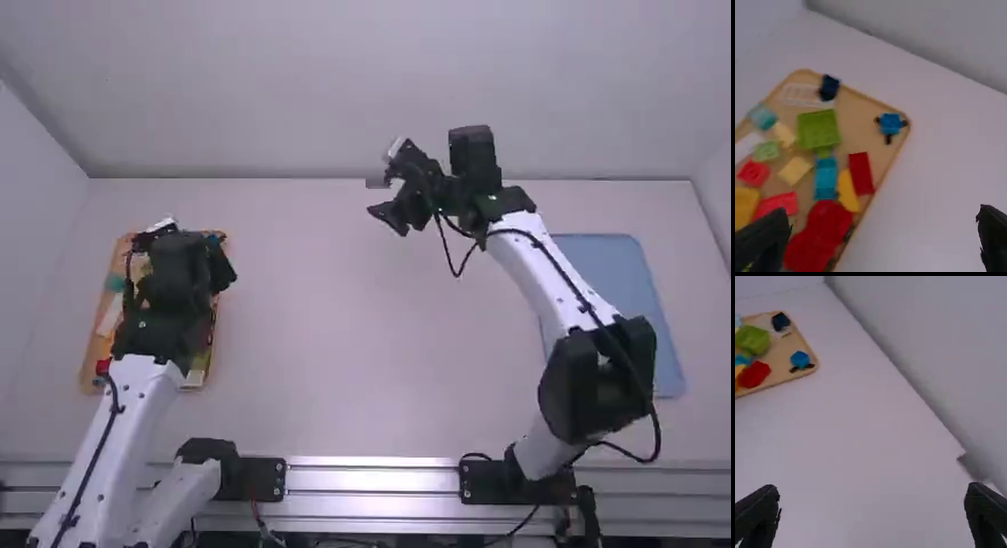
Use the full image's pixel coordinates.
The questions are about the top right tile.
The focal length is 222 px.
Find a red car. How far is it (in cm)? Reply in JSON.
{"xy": [819, 236], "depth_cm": 28.7}
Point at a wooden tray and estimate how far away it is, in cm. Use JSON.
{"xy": [896, 145], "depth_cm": 38.7}
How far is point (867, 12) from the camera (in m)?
0.505
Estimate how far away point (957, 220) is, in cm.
33.7
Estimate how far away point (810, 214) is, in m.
0.299
